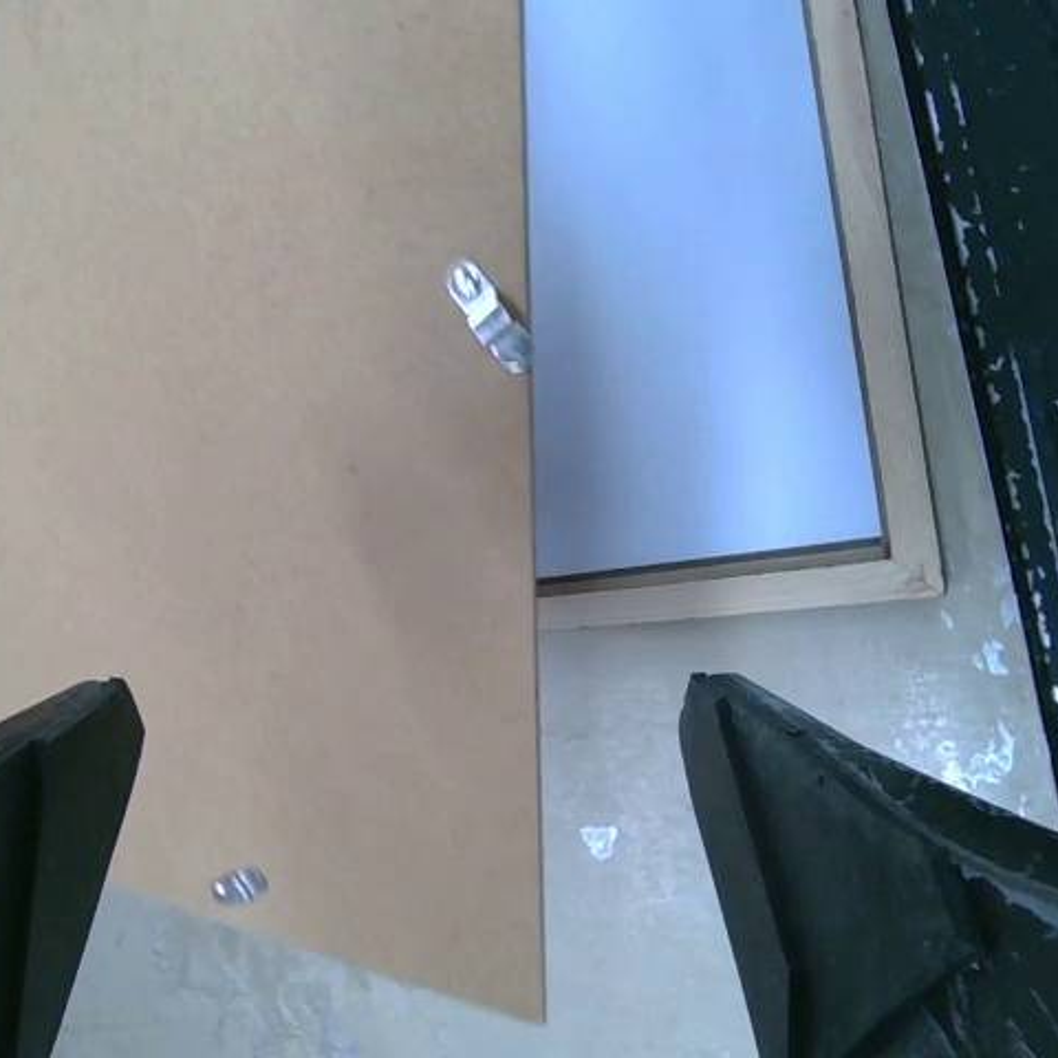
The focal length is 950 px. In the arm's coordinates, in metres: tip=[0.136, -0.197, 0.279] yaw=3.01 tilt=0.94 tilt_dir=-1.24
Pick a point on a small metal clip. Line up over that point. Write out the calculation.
Small metal clip: at (497, 329)
Going straight down, the gripper lands at: (529, 664)
Offset right in the image ≈ 0.003 m
Offset up in the image ≈ 0.061 m
Image right, in the arm's axes = (cos(yaw), sin(yaw)) = (cos(3.01), sin(3.01)) = (-0.991, 0.131)
Image up, in the arm's axes = (-sin(yaw), cos(yaw)) = (-0.131, -0.991)
Move = offset right · image right + offset up · image up = 0.003 · (-0.991, 0.131) + 0.061 · (-0.131, -0.991) = (-0.011, -0.060) m
Target = tip + move = (0.136, -0.197) + (-0.011, -0.060) = (0.125, -0.257) m
Distance to move = √((-0.011)² + (-0.060)²) = 0.061 m
Lined up to begin with (within 0.02 m)? 0.061 ≥ 0.02, so no
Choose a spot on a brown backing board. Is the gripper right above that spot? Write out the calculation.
Brown backing board: at (36, 408)
Going straight down, the gripper lands at: (529, 664)
Offset right in the image ≈ -0.130 m
Offset up in the image ≈ 0.055 m
Image right, in the arm's axes = (cos(yaw), sin(yaw)) = (cos(3.01), sin(3.01)) = (-0.991, 0.131)
Image up, in the arm's axes = (-sin(yaw), cos(yaw)) = (-0.131, -0.991)
Move = offset right · image right + offset up · image up = -0.130 · (-0.991, 0.131) + 0.055 · (-0.131, -0.991) = (0.122, -0.072) m
Target = tip + move = (0.136, -0.197) + (0.122, -0.072) = (0.258, -0.269) m
Distance to move = √(0.122² + (-0.072)²) = 0.142 m
Lined up (within 0.02 m)? 0.142 ≥ 0.02, so no
